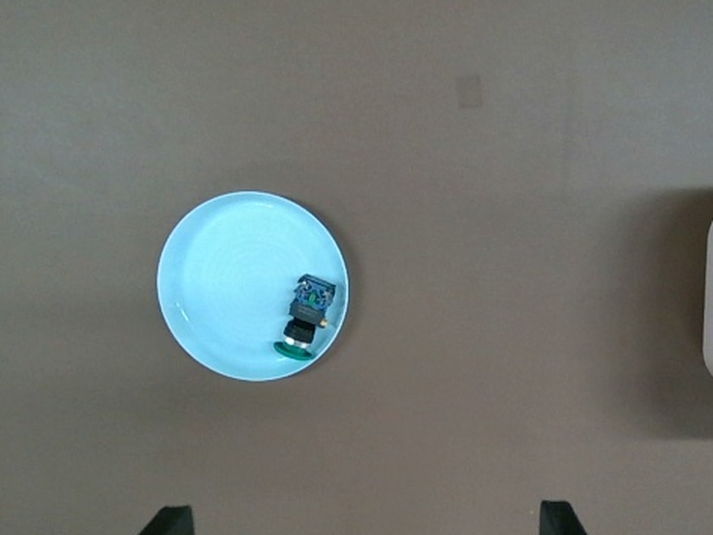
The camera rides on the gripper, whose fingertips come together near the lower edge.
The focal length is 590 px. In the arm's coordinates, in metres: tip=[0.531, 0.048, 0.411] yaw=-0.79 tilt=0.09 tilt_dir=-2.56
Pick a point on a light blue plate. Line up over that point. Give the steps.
Light blue plate: pixel (237, 255)
Spot straight below the gripper: (404, 281)
Offset right in the picture ≈ -0.162 m
Offset up in the picture ≈ 0.030 m
Picture right, in the arm's axes = (cos(yaw), sin(yaw)) = (cos(-0.79), sin(-0.79)) = (0.704, -0.710)
Picture up, in the arm's axes = (-sin(yaw), cos(yaw)) = (0.710, 0.704)
Move = offset right × picture right + offset up × picture up = -0.162 × (0.704, -0.710) + 0.030 × (0.710, 0.704) = (-0.093, 0.136) m
Goal = tip + move = (0.531, 0.048) + (-0.093, 0.136) = (0.438, 0.184) m
Length of the move = √((-0.093)² + 0.136²) = 0.165 m
Lined up already (within 0.02 m)? 0.165 ≥ 0.02, so no
